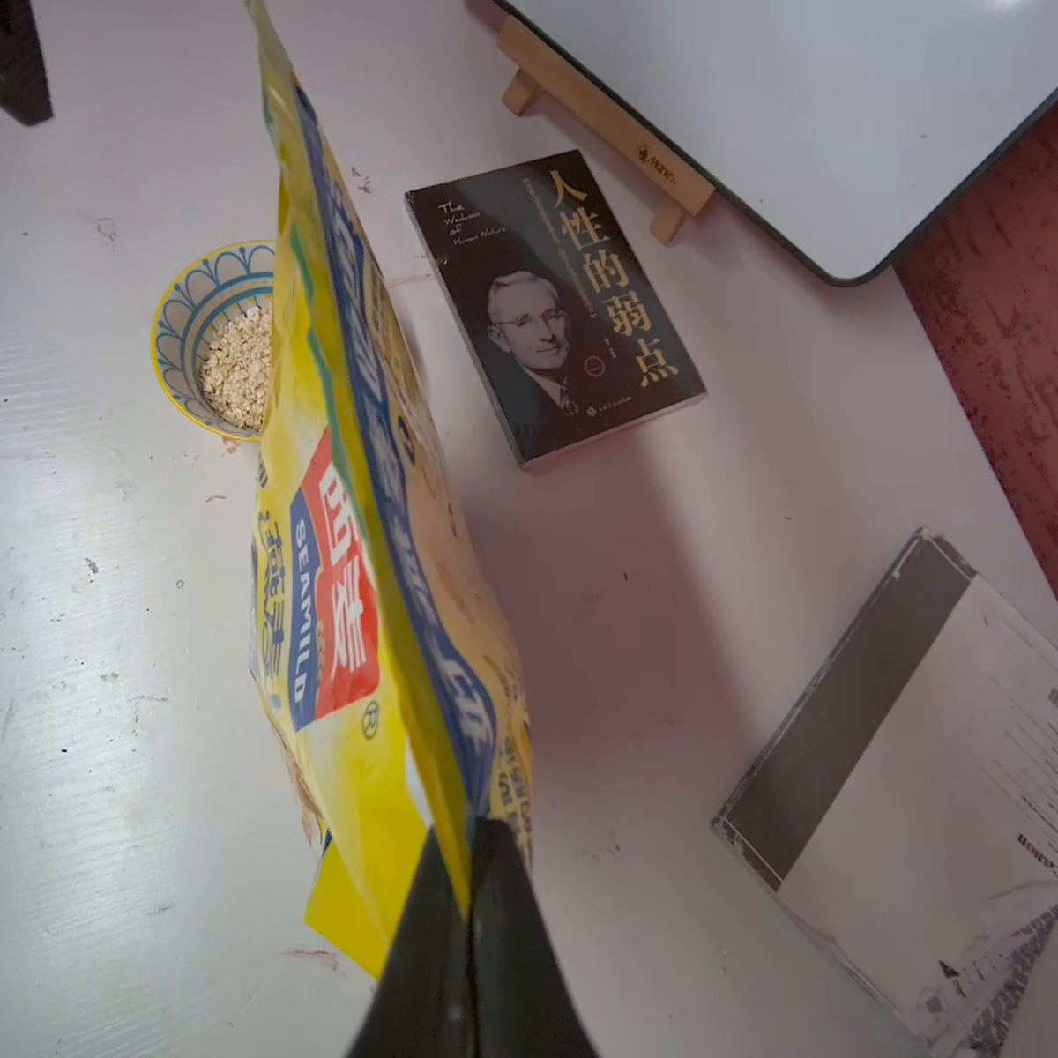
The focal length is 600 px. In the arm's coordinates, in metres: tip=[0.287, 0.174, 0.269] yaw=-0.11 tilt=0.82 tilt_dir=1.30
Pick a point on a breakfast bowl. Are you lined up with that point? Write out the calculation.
Breakfast bowl: pixel (184, 321)
Spot straight below the gripper: (384, 776)
Offset right in the picture ≈ -0.130 m
Offset up in the picture ≈ 0.228 m
Picture right, in the arm's axes = (cos(yaw), sin(yaw)) = (cos(-0.11), sin(-0.11)) = (0.994, -0.110)
Picture up, in the arm's axes = (-sin(yaw), cos(yaw)) = (0.110, 0.994)
Move = offset right × picture right + offset up × picture up = -0.130 × (0.994, -0.110) + 0.228 × (0.110, 0.994) = (-0.104, 0.241) m
New position = tip + move = (0.287, 0.174) + (-0.104, 0.241) = (0.183, 0.415) m
Length of the move = √((-0.104)² + 0.241²) = 0.262 m
Lined up (within 0.02 m)? 0.262 ≥ 0.02, so no
